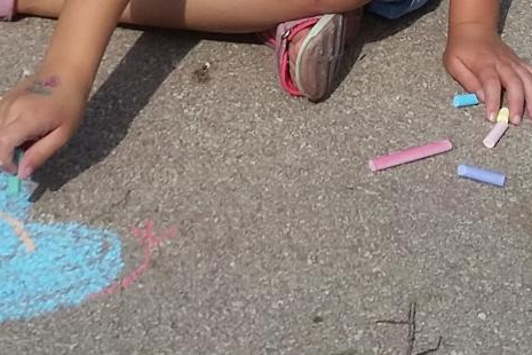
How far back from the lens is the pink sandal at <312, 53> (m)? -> 1.9 metres
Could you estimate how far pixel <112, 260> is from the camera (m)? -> 1.8 metres
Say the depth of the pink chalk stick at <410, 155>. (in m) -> 1.9 metres
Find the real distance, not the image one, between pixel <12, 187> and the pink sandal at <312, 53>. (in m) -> 0.4 metres
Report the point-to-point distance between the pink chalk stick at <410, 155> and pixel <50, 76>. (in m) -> 0.4 metres
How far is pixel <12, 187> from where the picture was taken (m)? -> 1.8 metres
